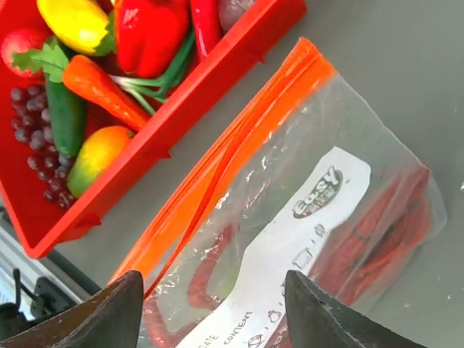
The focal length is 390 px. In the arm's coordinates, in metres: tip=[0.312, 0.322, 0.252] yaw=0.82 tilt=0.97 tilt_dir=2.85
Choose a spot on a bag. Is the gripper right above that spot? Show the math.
Bag: at (228, 240)
Going straight down, the gripper lands at: (245, 268)
Error right in the image ~ -0.004 m
Error up in the image ~ 0.013 m
Image right, in the arm's axes = (cos(yaw), sin(yaw)) = (cos(0.82), sin(0.82)) = (0.682, 0.731)
Image up, in the arm's axes = (-sin(yaw), cos(yaw)) = (-0.731, 0.682)
Move = error right * image right + error up * image up = -0.004 * (0.682, 0.731) + 0.013 * (-0.731, 0.682) = (-0.012, 0.006) m
Goal = tip + move = (0.312, 0.322) + (-0.012, 0.006) = (0.300, 0.328) m
Distance to move = sqrt((-0.012)**2 + 0.006**2) = 0.013 m
Lined up (within 0.02 m)? 0.013 < 0.02, so yes
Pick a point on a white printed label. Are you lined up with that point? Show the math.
White printed label: at (230, 337)
Going straight down, the gripper lands at: (245, 268)
Error right in the image ~ -0.014 m
Error up in the image ~ -0.036 m
Image right, in the arm's axes = (cos(yaw), sin(yaw)) = (cos(0.82), sin(0.82)) = (0.682, 0.731)
Image up, in the arm's axes = (-sin(yaw), cos(yaw)) = (-0.731, 0.682)
Move = error right * image right + error up * image up = -0.014 * (0.682, 0.731) + (-0.036) * (-0.731, 0.682) = (0.017, -0.035) m
Goal = tip + move = (0.312, 0.322) + (0.017, -0.035) = (0.329, 0.287) m
Distance to move = sqrt(0.017**2 + (-0.035)**2) = 0.039 m
Lined up (within 0.02 m)? 0.039 >= 0.02, so no
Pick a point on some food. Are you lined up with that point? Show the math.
Food: at (102, 148)
Going straight down, the gripper lands at: (245, 268)
Error right in the image ~ -0.260 m
Error up in the image ~ 0.091 m
Image right, in the arm's axes = (cos(yaw), sin(yaw)) = (cos(0.82), sin(0.82)) = (0.682, 0.731)
Image up, in the arm's axes = (-sin(yaw), cos(yaw)) = (-0.731, 0.682)
Move = error right * image right + error up * image up = -0.260 * (0.682, 0.731) + 0.091 * (-0.731, 0.682) = (-0.244, -0.128) m
Goal = tip + move = (0.312, 0.322) + (-0.244, -0.128) = (0.068, 0.194) m
Distance to move = sqrt((-0.244)**2 + (-0.128)**2) = 0.276 m
Lined up (within 0.02 m)? 0.276 >= 0.02, so no
